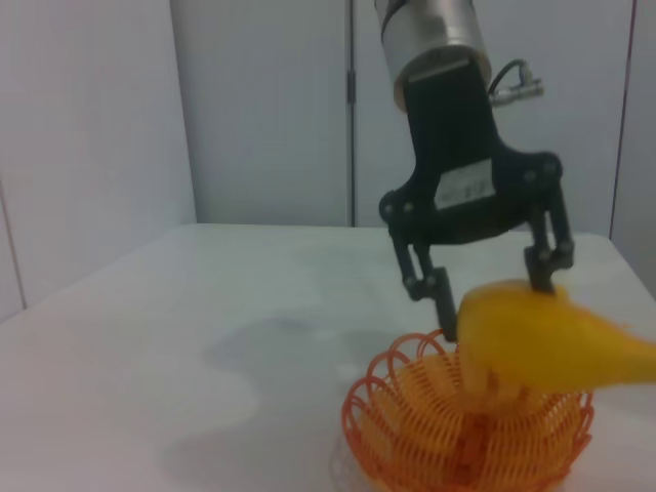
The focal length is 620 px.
Between the basket at (451, 444) and the point at (17, 267), which is at greater depth?
Answer: My answer is the point at (17, 267).
Let me check the distance from the basket at (451, 444) to the point at (264, 100).
Answer: The distance is about 24.6 in.
Give me the range from the camera to the point at (443, 144).
Answer: About 13.4 in.
Distance of the point at (597, 208) from the lens?
Answer: It's roughly 35.3 in from the lens.
